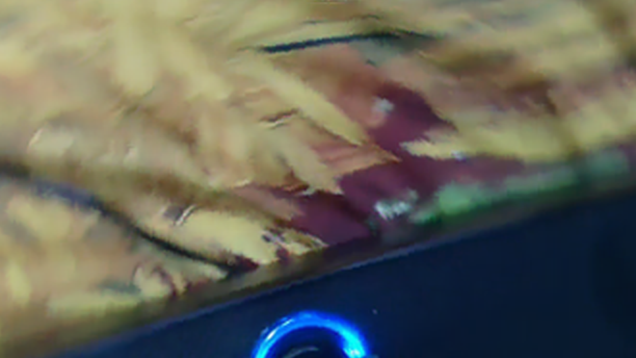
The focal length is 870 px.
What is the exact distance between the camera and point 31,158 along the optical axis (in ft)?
1.033

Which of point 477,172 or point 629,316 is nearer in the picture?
point 629,316

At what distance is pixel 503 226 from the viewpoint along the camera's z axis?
0.278 m

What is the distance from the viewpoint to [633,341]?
0.283 metres

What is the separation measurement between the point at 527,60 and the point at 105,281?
0.179 metres

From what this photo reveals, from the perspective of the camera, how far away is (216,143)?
0.322 meters

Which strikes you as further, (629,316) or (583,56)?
(583,56)

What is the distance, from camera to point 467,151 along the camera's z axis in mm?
332

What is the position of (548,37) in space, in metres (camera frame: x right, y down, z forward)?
(0.089, -0.055, 0.335)

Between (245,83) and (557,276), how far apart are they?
0.429 feet

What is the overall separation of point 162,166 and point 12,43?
69 mm

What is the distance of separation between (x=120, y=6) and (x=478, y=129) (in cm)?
14.2

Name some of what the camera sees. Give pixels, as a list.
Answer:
- knob (307, 357)

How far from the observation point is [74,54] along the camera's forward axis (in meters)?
0.316

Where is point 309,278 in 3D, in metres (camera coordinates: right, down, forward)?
(-0.003, 0.031, 0.274)

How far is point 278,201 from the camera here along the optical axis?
0.324 m

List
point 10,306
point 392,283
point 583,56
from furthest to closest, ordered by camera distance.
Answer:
1. point 583,56
2. point 10,306
3. point 392,283

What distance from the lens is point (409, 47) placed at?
329 millimetres
